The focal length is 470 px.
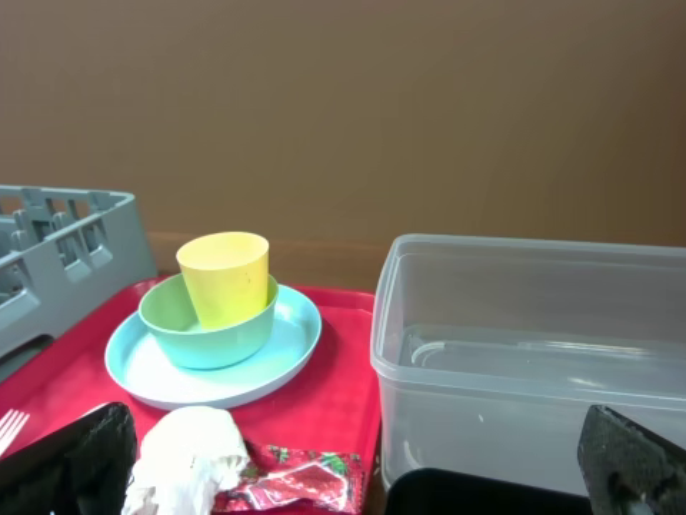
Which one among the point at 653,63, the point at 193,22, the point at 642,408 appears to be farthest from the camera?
the point at 193,22

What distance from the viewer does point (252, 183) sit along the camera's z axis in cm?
64.2

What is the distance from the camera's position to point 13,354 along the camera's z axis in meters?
0.398

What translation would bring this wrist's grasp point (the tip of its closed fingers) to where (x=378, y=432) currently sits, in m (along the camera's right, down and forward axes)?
(0.021, 0.085, 0.222)

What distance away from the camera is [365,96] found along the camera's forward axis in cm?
55.7

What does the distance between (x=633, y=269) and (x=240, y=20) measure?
1.618ft

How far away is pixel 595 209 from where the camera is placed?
55.5 cm

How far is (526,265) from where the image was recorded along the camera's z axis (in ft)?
1.223

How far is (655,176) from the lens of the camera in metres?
0.523

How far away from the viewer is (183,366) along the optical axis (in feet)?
1.278

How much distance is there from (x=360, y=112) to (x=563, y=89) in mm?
232

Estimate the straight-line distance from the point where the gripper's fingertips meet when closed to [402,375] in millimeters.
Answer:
151

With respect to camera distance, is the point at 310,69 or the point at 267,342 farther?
the point at 310,69

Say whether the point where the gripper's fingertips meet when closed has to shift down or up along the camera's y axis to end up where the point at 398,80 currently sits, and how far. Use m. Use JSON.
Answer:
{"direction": "up", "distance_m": 0.242}

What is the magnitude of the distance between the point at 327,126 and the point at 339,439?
391 millimetres

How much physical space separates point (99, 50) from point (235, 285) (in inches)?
17.09

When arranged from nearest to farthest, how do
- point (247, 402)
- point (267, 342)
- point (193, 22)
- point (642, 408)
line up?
point (642, 408)
point (247, 402)
point (267, 342)
point (193, 22)

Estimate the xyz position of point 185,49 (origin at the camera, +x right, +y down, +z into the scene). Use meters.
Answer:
(-0.195, -0.258, 0.578)

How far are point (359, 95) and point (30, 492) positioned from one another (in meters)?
0.545

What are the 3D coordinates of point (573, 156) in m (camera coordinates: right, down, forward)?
(0.272, -0.119, 0.534)

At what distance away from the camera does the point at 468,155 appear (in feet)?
1.840

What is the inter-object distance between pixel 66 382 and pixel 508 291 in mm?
374

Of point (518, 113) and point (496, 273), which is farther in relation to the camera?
point (518, 113)

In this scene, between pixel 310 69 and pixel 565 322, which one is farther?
pixel 310 69

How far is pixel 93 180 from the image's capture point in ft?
2.280

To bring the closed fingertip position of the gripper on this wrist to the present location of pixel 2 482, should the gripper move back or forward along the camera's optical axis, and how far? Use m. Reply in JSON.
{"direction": "back", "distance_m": 0.032}

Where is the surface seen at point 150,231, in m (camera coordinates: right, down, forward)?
(-0.293, -0.040, 0.717)
